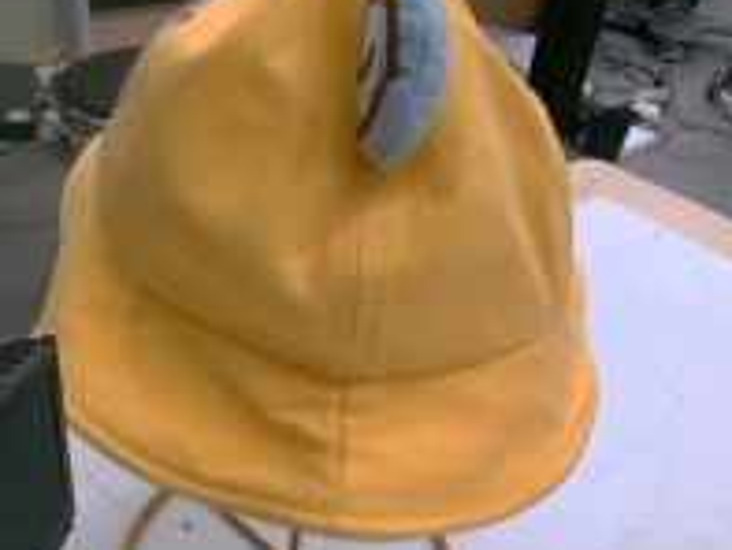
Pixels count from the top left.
- point <484, 429> depth estimate (centimeters): 21.7
- d(point <124, 462>, the hat located at <336, 239>) (centimeters): 7.8
- the hat located at <336, 239> depth from viewpoint (centimeters): 19.7
- depth diff point <655, 42> - point <574, 53> (centimeters): 193.6
- distance from camera to point <124, 462> (centimeters): 20.0
- further back: point <206, 165> or point <98, 76>: point <98, 76>
- point <310, 65> camera distance (centimeters): 19.8
